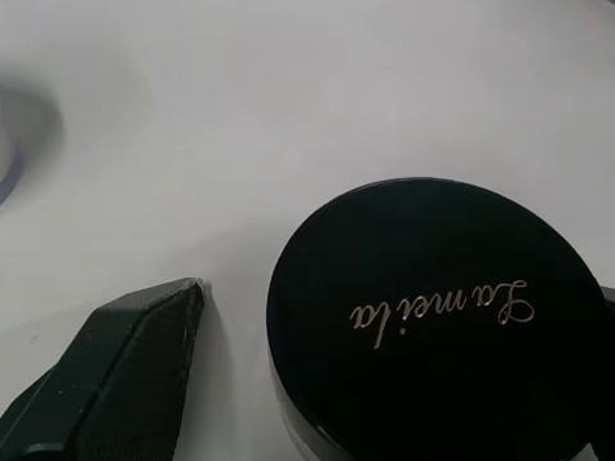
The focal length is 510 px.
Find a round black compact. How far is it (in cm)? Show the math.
Position in the image: (437, 320)
Endpoints: (268, 320), (591, 372)
Size in pixels = √((591 − 268)² + (372 − 320)²) = 327 px
Real size ≈ 4.6 cm
Distance from the camera = focal length × real size ÷ size in pixels = 510 × 4.6 ÷ 327 = 7.2 cm
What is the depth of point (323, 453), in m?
0.070
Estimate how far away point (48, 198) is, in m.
0.116
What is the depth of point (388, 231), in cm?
8.0
